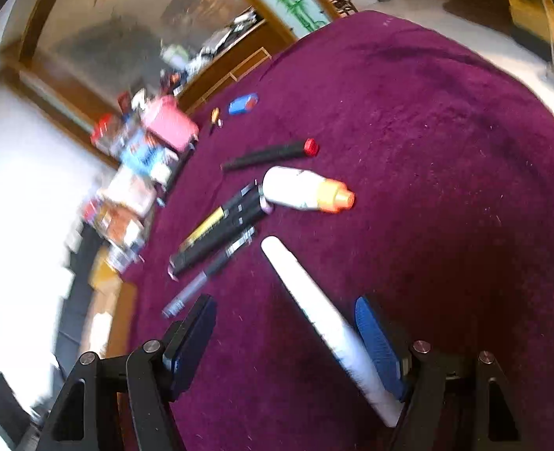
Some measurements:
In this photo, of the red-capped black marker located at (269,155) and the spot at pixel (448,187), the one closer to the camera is the spot at pixel (448,187).
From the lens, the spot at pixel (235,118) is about 42 cm away.
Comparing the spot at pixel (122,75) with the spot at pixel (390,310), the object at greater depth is the spot at pixel (122,75).
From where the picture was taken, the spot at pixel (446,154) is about 12 cm away.
